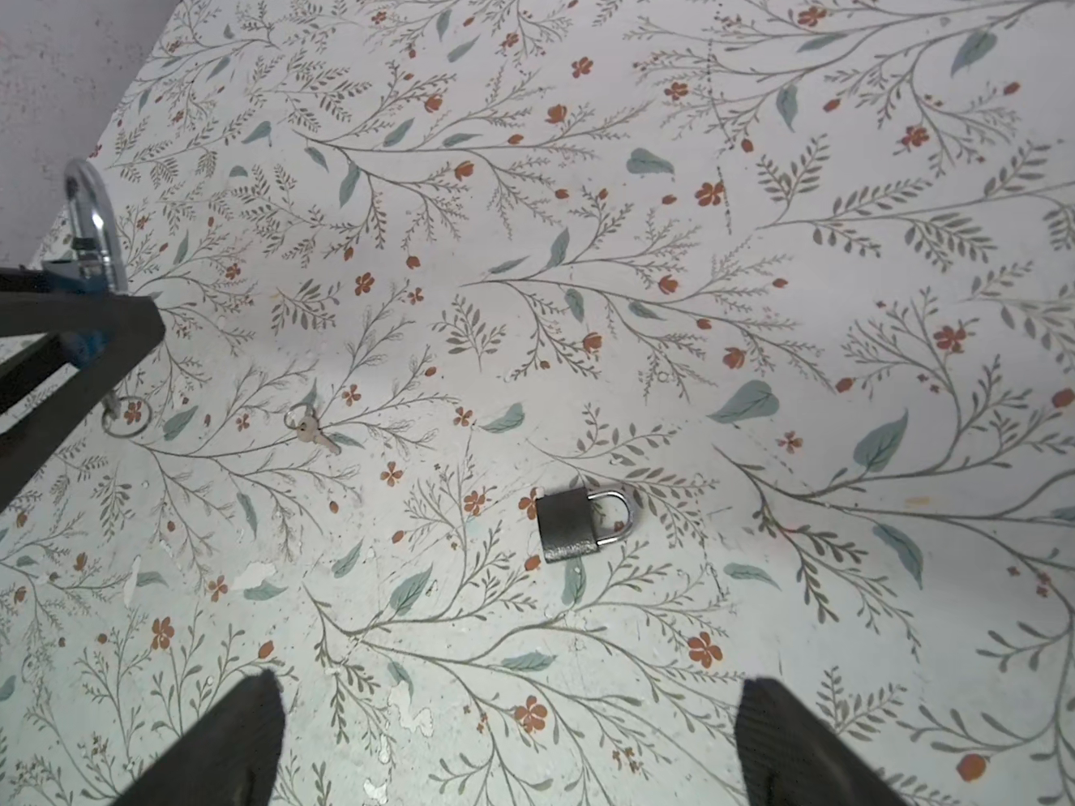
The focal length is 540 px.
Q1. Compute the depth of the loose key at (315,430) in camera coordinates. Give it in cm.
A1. 35.8 centimetres

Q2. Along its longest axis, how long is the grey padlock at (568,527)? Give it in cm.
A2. 5.2 centimetres

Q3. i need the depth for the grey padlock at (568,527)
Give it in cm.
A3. 27.8 centimetres

